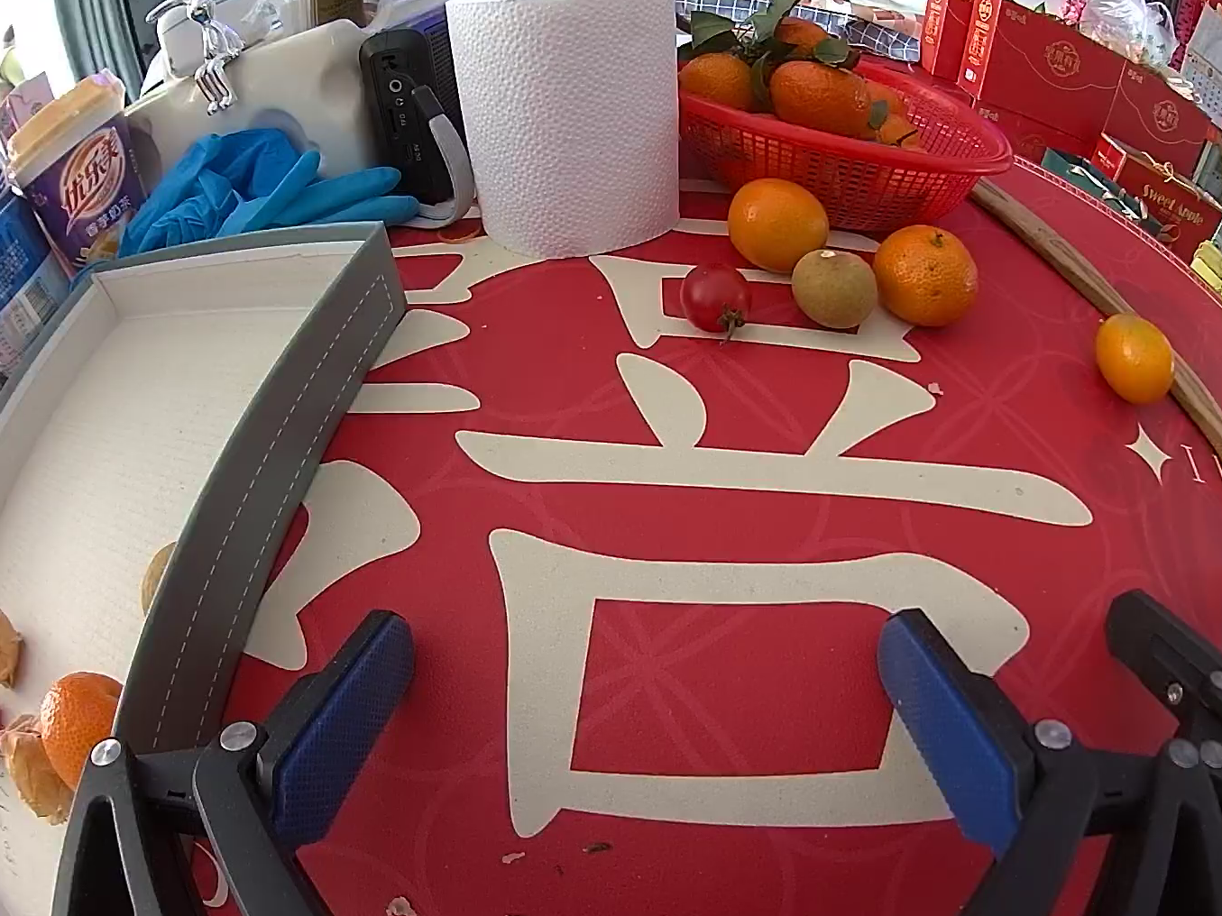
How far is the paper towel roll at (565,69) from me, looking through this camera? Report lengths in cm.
about 14.2 centimetres

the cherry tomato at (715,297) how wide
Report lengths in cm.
about 2.2 centimetres

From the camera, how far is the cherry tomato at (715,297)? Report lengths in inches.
about 6.3 inches

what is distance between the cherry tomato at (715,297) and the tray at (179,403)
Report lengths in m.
about 0.198 metres

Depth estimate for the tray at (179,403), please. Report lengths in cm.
about 15.4 centimetres

